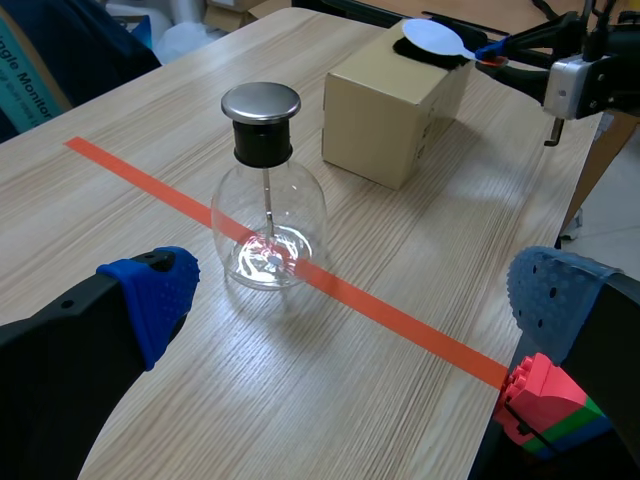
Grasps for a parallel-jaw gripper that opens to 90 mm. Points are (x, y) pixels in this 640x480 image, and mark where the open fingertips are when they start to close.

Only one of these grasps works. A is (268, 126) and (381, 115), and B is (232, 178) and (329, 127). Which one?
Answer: B

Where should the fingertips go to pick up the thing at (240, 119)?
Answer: [[210, 163], [322, 130]]

